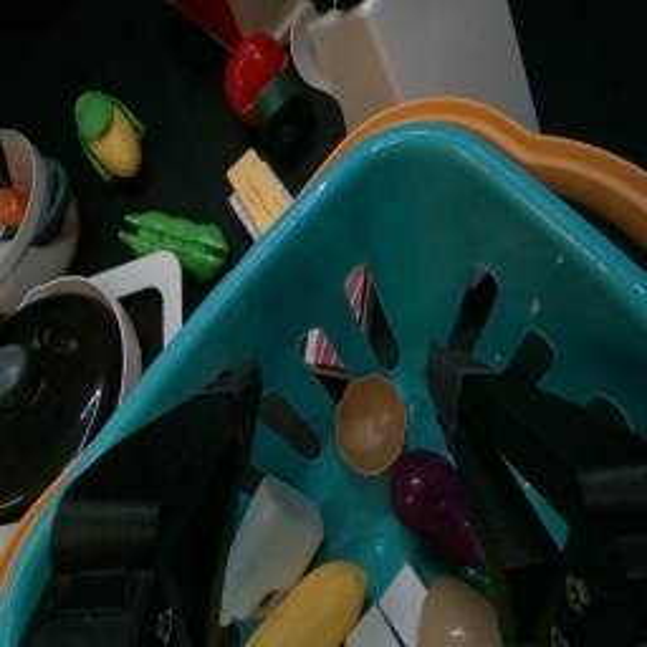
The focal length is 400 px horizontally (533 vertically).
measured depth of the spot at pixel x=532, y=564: 4 in.
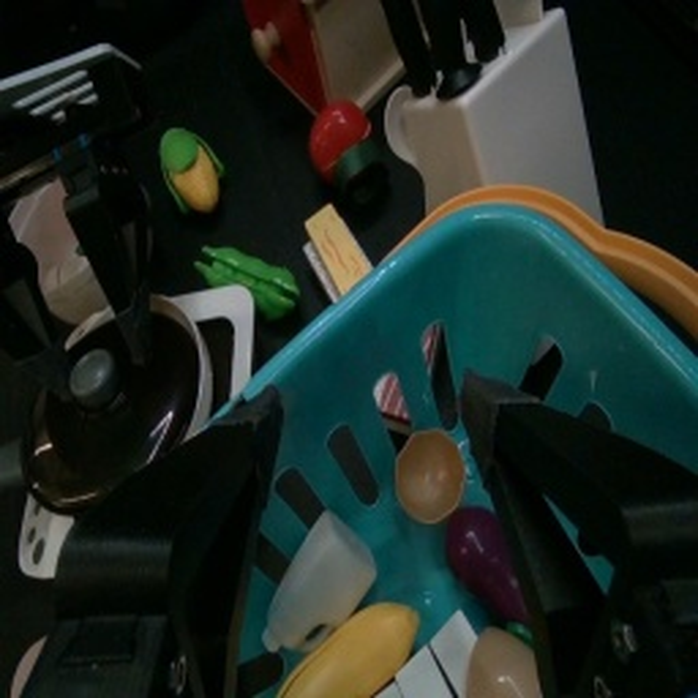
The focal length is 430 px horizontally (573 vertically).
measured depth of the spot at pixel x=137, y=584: 3 in.
